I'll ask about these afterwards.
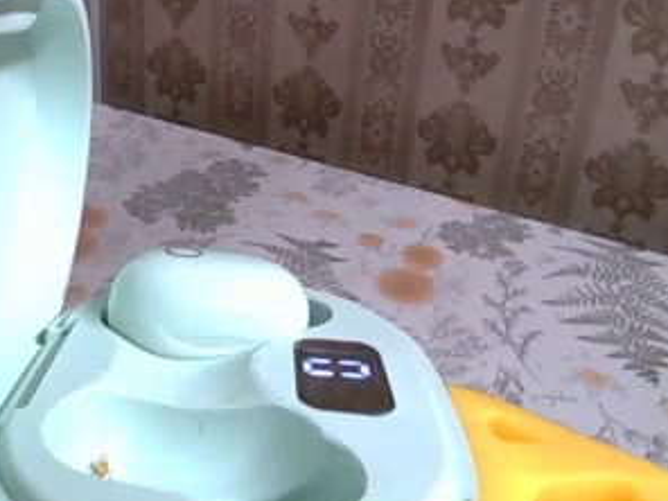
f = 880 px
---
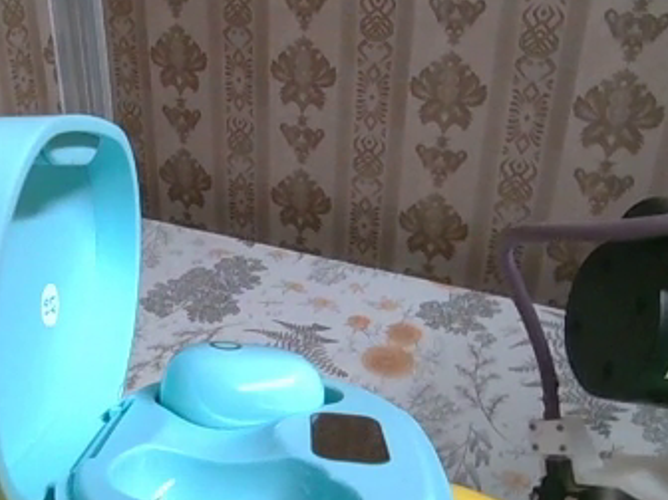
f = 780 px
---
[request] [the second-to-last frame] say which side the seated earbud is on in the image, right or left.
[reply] left
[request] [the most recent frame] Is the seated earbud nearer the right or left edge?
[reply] left
